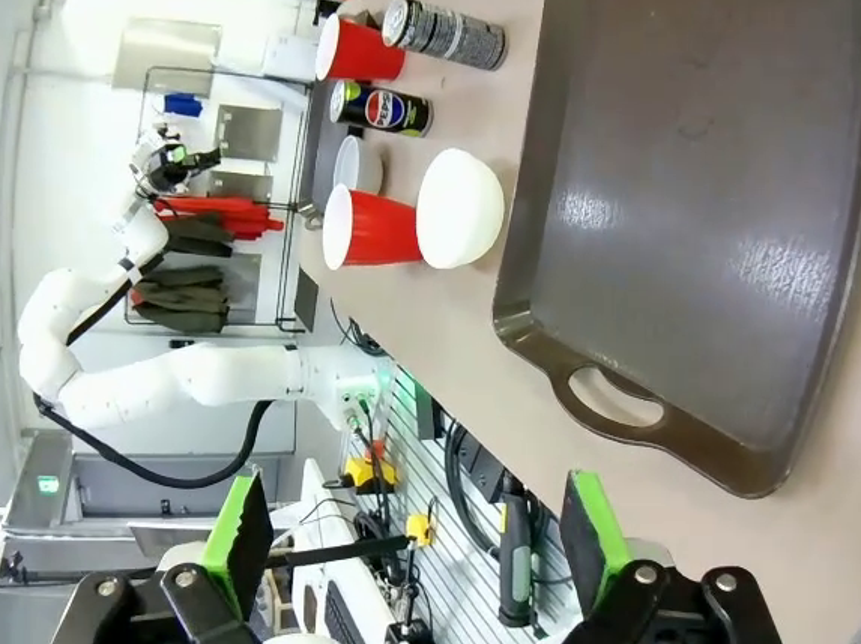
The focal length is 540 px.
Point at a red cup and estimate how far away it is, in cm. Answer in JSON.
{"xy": [367, 228], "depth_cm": 59.5}
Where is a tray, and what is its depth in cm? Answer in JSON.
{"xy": [691, 198], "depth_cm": 29.7}
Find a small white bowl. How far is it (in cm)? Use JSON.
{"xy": [358, 168], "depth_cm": 75.8}
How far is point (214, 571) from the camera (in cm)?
9.9
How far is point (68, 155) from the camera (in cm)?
323.2
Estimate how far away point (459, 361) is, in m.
0.561
